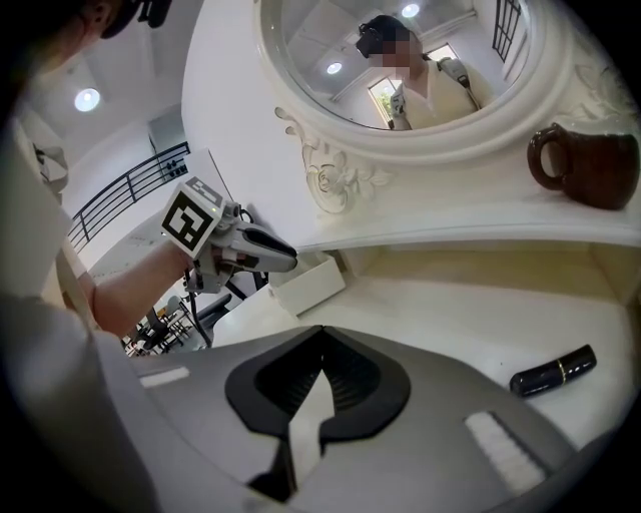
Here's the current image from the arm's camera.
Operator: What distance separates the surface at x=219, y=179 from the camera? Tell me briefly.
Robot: Looks like 119.7 cm.
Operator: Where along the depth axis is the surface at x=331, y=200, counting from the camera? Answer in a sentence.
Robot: It's about 35.2 cm away.
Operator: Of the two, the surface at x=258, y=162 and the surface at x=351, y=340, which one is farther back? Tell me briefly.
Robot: Looks like the surface at x=258, y=162.
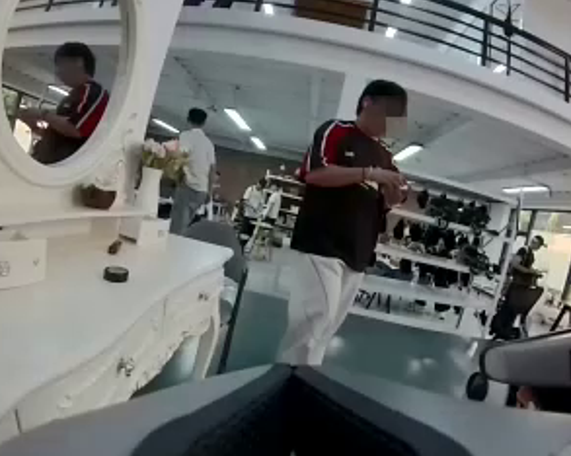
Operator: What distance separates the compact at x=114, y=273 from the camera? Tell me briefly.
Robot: Looks like 52.9 cm.
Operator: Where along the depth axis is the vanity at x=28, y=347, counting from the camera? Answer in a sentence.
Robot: It's about 27.2 cm away.
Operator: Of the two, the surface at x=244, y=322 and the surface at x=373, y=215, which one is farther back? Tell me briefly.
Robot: Looks like the surface at x=244, y=322.
